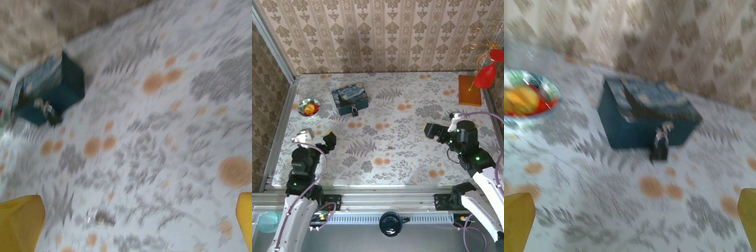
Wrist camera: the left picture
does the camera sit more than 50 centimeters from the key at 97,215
Nope.
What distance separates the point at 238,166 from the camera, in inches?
9.9 inches.
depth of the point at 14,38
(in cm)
73.5 centimeters.
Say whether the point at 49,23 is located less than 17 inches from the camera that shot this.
Nope.
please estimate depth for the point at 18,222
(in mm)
78 millimeters.
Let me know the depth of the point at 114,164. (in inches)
14.3 inches.
